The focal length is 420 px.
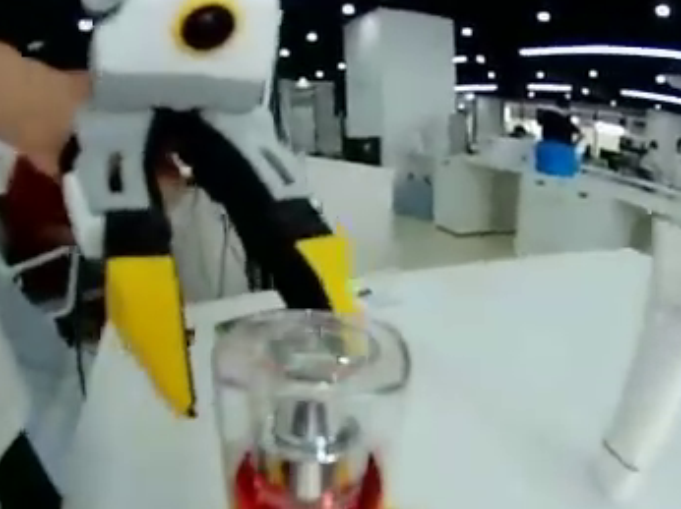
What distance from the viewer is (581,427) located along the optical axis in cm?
28.5

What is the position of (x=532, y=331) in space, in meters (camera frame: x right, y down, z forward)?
(0.234, 0.083, 0.456)

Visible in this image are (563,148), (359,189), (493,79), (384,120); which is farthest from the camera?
(493,79)

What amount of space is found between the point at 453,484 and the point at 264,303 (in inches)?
13.94

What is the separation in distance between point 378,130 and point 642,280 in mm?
4106

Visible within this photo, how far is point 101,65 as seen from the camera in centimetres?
12.9

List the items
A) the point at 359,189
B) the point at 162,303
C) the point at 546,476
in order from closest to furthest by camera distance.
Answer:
1. the point at 162,303
2. the point at 546,476
3. the point at 359,189

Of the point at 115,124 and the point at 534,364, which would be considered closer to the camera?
the point at 115,124

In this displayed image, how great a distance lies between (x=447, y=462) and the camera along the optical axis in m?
0.26

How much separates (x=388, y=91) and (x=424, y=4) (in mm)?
1287

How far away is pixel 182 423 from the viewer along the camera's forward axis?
300 mm

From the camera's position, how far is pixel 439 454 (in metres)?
0.27

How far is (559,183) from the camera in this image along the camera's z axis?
2.50 m

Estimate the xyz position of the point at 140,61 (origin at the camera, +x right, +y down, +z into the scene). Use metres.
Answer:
(-0.073, -0.078, 0.133)

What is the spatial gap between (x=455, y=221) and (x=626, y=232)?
1.65 m

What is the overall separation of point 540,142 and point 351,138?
102.88 inches

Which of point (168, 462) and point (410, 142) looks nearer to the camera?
point (168, 462)

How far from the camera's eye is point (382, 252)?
2213 mm

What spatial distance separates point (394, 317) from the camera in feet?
1.62

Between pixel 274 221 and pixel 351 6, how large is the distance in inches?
202.93

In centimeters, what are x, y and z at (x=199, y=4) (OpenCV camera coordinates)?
(-4.8, -9.6, 12.7)

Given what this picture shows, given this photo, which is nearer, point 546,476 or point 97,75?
point 97,75

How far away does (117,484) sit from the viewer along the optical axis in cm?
22.7
